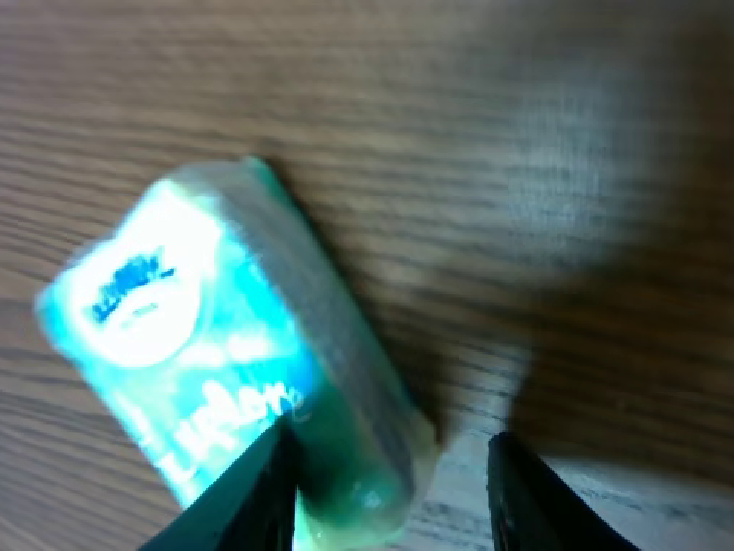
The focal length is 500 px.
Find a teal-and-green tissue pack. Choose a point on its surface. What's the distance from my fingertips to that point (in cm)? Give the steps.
Where the fingertips would meet: at (404, 456), depth ≈ 9.5 cm
Teal-and-green tissue pack: at (201, 316), depth ≈ 8.7 cm
Forward = object depth − fingertip depth = 8.7 − 9.5 = -0.8 cm
Right of the fingertips ≈ -3.6 cm
Down from the fingertips ≈ -2.7 cm
Total distance = √(forward² + right² + down²) = √((-0.8)² + (-3.6)² + (-2.7)²) = 4.6 cm
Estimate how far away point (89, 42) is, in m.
0.115
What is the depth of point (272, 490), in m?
0.078
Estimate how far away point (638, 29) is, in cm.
7.2
